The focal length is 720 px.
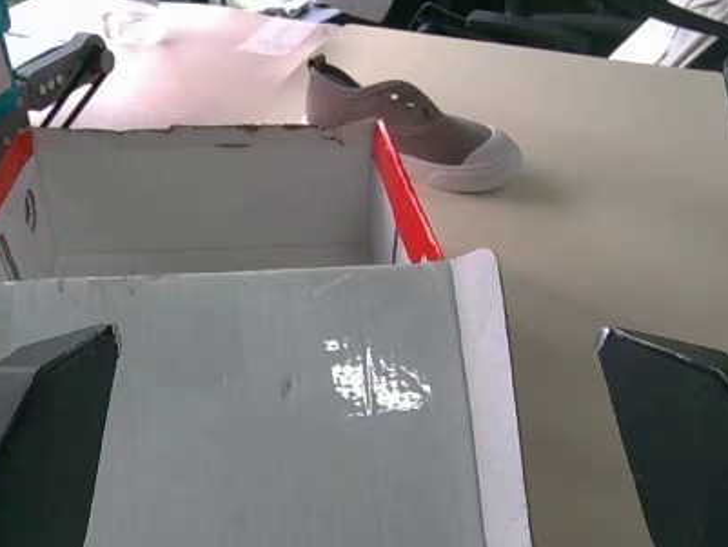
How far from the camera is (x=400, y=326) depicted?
0.274 meters

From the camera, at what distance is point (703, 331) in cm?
38.8

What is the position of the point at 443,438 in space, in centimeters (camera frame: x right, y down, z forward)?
(2.8, 5.8, 25.4)

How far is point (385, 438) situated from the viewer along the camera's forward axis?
0.255 metres

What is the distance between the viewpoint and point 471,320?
0.867 ft

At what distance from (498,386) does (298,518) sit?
0.082 meters

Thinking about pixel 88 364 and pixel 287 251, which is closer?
pixel 88 364

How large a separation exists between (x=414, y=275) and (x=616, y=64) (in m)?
0.523

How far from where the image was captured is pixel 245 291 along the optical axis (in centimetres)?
27.4

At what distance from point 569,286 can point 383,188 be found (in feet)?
0.402

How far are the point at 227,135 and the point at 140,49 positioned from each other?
0.362 meters

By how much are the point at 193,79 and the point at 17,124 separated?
21.2cm

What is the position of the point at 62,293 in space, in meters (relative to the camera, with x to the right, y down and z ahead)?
(-0.115, 0.007, 0.265)

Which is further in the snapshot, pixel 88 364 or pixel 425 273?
pixel 425 273

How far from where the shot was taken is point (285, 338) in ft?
0.877

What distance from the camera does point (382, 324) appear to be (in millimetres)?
274

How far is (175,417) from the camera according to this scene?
25.0 centimetres

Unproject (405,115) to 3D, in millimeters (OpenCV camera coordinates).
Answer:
(26, -105, 493)

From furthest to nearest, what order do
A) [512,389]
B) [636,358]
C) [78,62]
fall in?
1. [78,62]
2. [512,389]
3. [636,358]

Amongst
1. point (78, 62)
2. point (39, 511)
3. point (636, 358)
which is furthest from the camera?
point (78, 62)

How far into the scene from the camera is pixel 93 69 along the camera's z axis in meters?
0.515

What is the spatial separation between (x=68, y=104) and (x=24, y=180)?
0.526ft

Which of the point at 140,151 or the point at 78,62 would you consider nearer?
the point at 140,151
